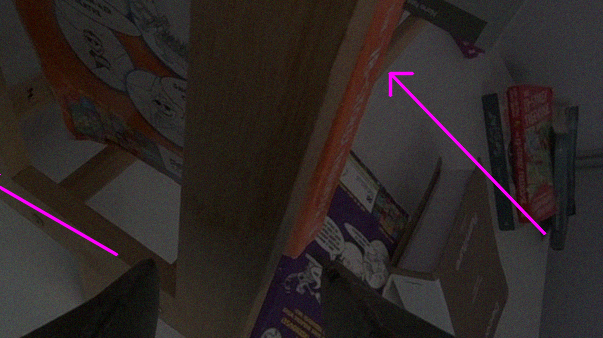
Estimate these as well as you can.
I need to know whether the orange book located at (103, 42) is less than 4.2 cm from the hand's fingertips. no
